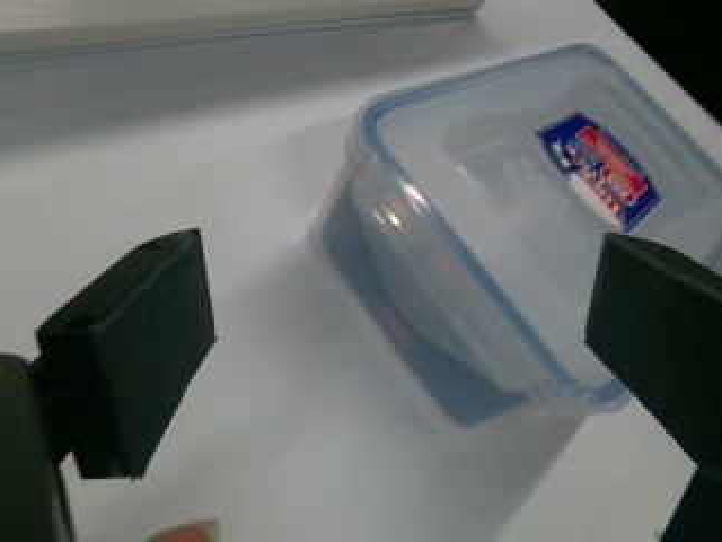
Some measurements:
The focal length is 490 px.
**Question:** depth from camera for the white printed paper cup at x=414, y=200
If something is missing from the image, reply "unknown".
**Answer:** unknown

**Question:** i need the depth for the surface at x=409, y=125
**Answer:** Maybe 0.167 meters.

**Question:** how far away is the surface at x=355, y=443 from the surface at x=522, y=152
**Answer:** Around 0.123 meters, point to point.

